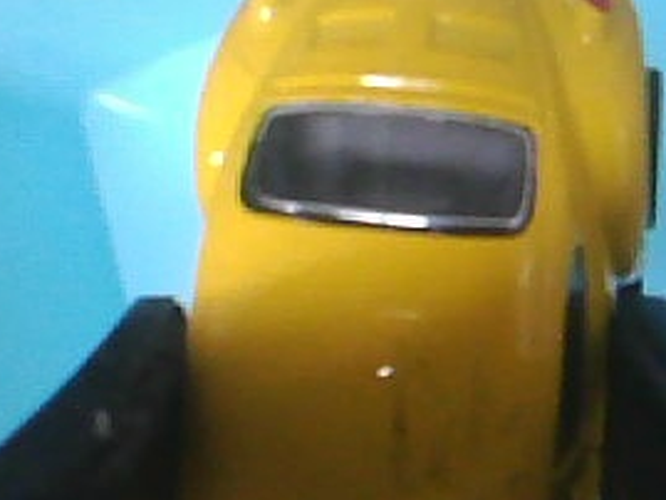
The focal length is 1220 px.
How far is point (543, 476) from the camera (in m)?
0.100
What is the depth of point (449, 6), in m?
0.110
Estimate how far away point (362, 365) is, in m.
0.099
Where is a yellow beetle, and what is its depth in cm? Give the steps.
Position in the image: (432, 102)
Edge pixels: (195, 313), (605, 329)
Apparent size = √((605 − 195)² + (329 − 313)²) = 410 px
True size ≈ 3.5 cm
Distance from the camera = focal length × true size ÷ apparent size = 1220 × 3.5 ÷ 410 = 10.4 cm
